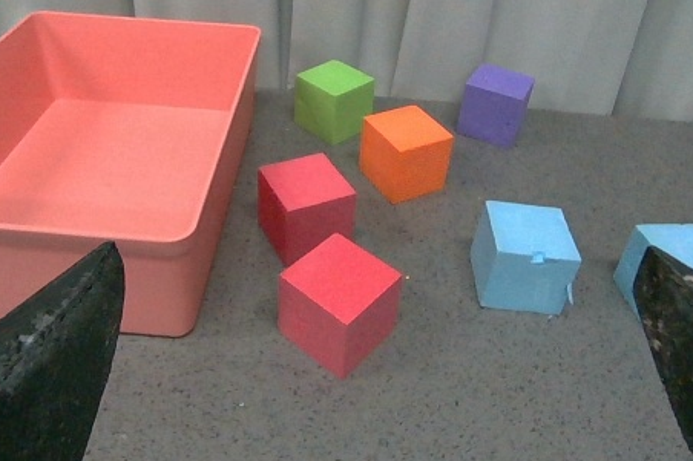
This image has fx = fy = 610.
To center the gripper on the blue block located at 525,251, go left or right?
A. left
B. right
B
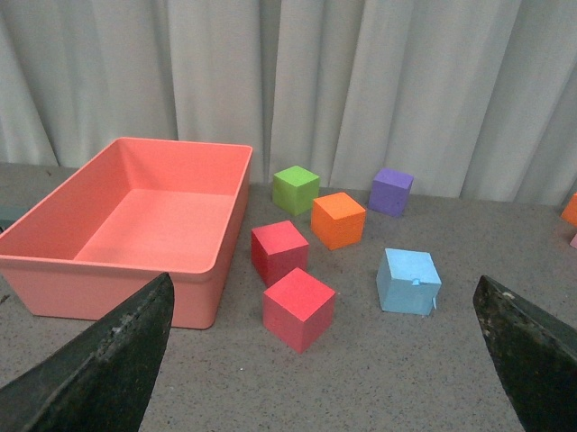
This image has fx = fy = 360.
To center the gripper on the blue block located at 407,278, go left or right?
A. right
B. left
A
